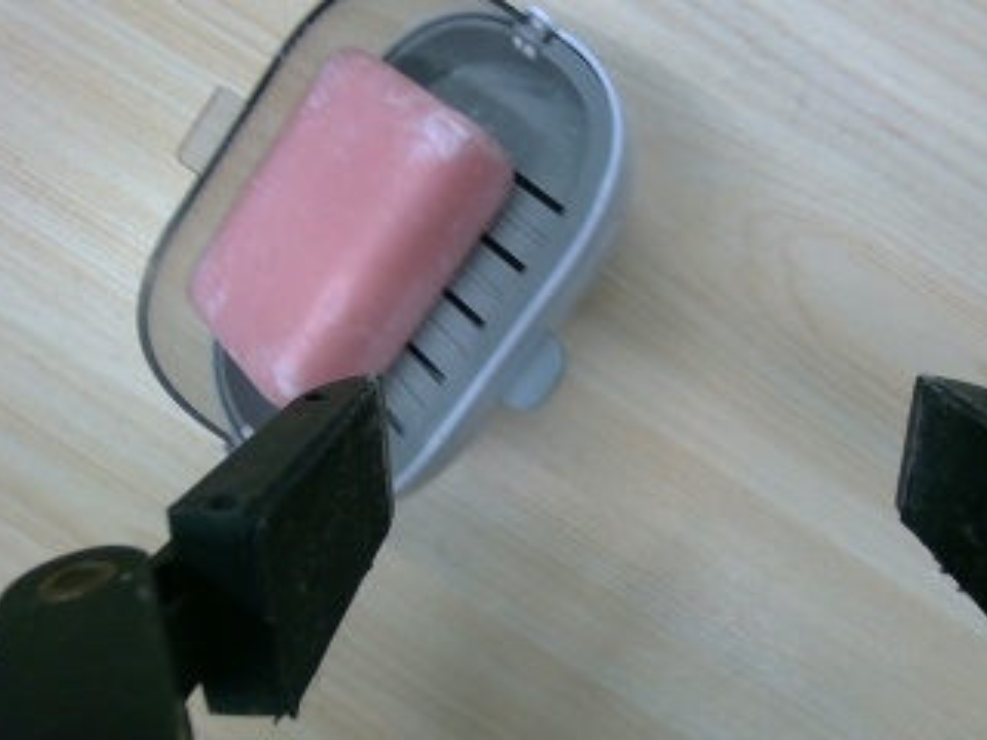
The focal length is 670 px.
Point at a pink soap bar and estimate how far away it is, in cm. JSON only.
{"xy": [365, 208], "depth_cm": 16.6}
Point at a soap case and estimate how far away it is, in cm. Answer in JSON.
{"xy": [485, 53], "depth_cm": 18.5}
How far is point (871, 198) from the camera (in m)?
0.199
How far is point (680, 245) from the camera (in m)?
0.204
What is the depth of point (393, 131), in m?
0.164
